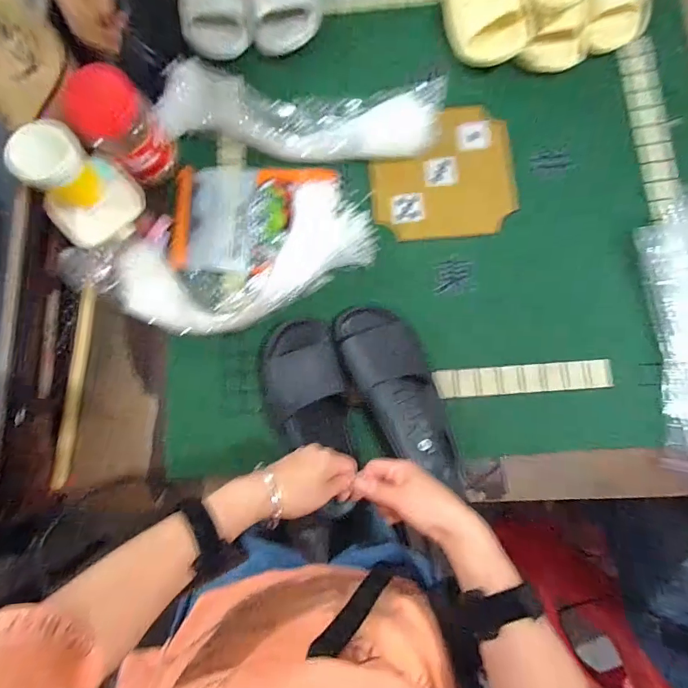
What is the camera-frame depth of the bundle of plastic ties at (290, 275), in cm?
55.0
